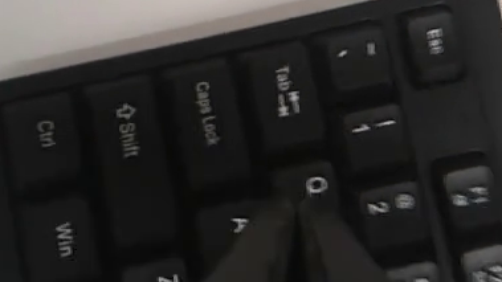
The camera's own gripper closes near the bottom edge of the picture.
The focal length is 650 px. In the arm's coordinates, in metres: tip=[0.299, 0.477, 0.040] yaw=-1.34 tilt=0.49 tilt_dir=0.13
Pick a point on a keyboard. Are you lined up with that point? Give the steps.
Keyboard: at (110, 176)
Spot straight below the gripper: (280, 253)
Error right in the picture ≈ -0.040 m
Error up in the picture ≈ 0.019 m
Picture right, in the arm's axes = (cos(yaw), sin(yaw)) = (cos(-1.34), sin(-1.34)) = (0.229, -0.973)
Picture up, in the arm's axes = (-sin(yaw), cos(yaw)) = (0.973, 0.229)
Move = error right × picture right + error up × picture up = -0.040 × (0.229, -0.973) + 0.019 × (0.973, 0.229) = (0.009, 0.043) m
Target = tip + move = (0.299, 0.477) + (0.009, 0.043) = (0.308, 0.520) m
Length of the move = √(0.009² + 0.043²) = 0.044 m
Lined up (within 0.02 m)? 0.044 ≥ 0.02, so no
